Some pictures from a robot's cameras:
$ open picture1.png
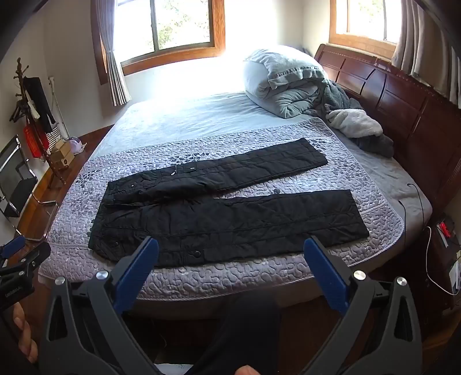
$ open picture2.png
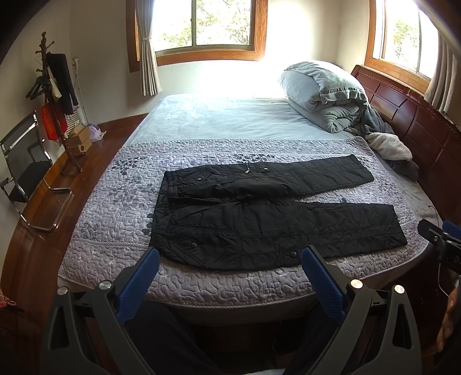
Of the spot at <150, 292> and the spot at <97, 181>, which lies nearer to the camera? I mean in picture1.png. the spot at <150, 292>
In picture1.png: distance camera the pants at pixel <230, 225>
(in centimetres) 52.0 centimetres
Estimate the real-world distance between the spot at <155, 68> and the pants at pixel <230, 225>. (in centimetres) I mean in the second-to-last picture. 217.3 centimetres
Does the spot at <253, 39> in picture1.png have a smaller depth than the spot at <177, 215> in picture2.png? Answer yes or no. no
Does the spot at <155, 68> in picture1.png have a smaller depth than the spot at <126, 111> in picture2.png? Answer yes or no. yes
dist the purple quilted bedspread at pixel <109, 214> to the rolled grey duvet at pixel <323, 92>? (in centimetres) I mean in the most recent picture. 134.6 centimetres
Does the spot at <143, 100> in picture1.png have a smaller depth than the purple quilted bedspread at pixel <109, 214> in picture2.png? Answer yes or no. no
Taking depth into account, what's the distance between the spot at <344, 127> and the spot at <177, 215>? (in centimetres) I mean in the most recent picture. 126.6 centimetres
